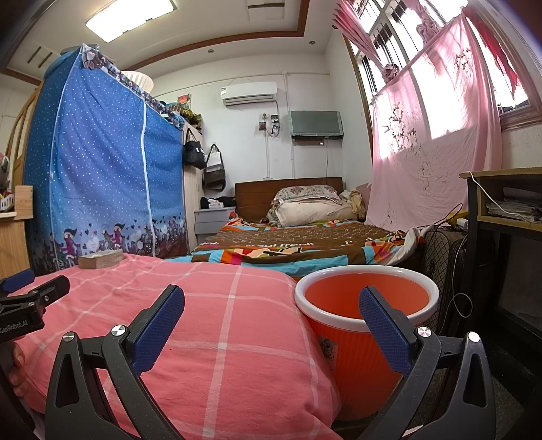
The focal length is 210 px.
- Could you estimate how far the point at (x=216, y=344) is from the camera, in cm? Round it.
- 20 cm
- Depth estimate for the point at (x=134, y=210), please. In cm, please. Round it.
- 113 cm
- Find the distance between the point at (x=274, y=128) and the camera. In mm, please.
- 2657 mm
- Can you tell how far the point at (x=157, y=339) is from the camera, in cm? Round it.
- 7 cm
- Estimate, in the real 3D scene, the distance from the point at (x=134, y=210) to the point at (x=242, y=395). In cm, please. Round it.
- 131 cm
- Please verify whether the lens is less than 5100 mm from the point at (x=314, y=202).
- Yes
